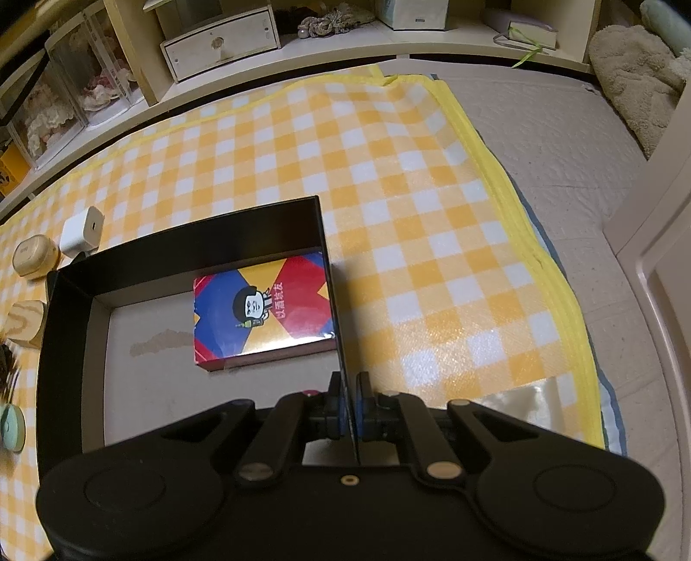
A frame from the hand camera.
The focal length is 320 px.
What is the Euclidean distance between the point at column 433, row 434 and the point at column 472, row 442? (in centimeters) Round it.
1 cm
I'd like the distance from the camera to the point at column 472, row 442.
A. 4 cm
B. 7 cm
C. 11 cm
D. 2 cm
B
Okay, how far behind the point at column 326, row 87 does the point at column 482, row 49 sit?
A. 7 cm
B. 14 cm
A
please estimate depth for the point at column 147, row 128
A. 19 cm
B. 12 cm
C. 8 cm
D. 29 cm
D
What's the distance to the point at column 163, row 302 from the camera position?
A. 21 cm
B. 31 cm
A
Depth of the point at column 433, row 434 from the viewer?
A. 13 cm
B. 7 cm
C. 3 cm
B
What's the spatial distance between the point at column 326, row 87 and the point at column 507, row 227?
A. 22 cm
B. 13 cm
A
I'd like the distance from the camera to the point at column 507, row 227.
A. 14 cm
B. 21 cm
B
